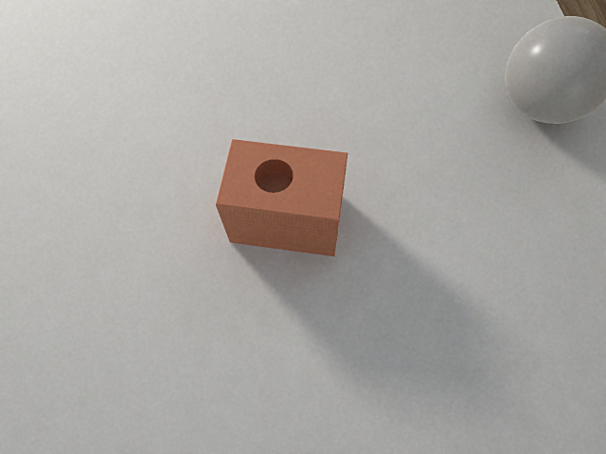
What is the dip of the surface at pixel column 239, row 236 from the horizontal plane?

90°

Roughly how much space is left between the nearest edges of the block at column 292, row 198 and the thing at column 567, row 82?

0.126 m

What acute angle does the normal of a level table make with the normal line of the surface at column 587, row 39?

9°

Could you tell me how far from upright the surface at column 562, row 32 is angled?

67°

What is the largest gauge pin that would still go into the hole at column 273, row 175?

0.021 m

